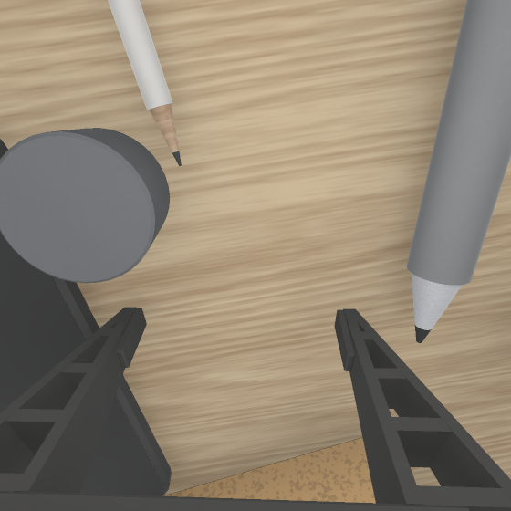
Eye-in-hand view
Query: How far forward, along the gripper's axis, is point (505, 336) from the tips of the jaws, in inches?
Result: Around 0.5 inches.
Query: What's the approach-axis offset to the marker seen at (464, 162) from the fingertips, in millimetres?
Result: Around 6 millimetres.
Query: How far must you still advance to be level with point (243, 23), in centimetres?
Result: Around 2.3 centimetres.
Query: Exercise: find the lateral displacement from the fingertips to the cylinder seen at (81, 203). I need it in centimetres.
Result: 3.4 centimetres to the left.
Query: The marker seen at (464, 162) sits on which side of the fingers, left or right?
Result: Right.
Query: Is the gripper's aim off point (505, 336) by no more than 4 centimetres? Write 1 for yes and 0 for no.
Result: 0
